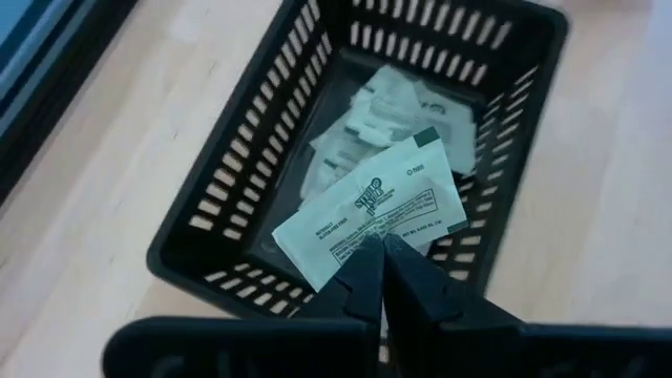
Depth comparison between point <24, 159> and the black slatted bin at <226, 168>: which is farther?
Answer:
point <24, 159>
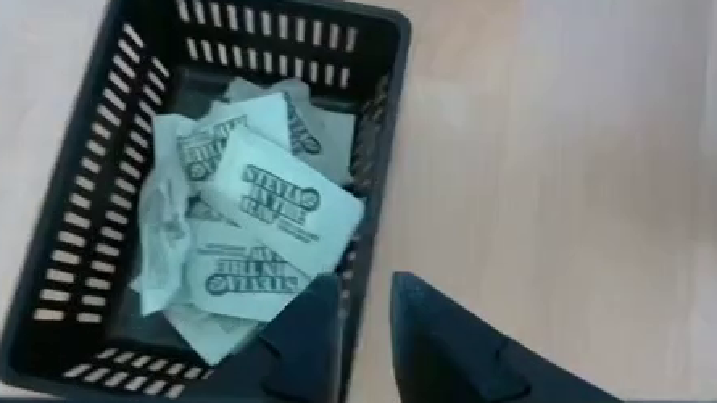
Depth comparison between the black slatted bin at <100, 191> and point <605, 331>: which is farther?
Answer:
point <605, 331>
